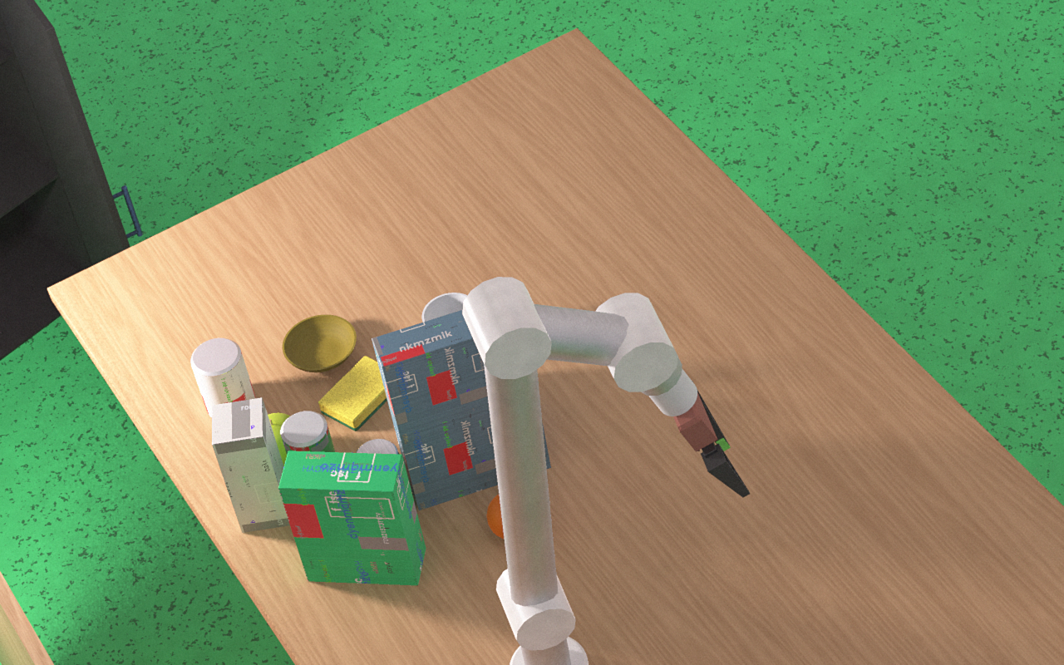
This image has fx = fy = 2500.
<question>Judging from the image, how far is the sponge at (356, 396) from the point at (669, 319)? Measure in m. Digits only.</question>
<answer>0.48</answer>
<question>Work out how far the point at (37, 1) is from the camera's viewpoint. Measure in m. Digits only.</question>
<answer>5.83</answer>
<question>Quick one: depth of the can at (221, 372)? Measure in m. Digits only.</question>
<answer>3.57</answer>
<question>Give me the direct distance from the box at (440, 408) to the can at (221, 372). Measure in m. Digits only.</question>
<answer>0.39</answer>
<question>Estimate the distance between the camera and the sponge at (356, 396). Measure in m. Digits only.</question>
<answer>3.62</answer>
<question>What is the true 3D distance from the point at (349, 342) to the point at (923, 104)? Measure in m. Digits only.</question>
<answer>1.92</answer>
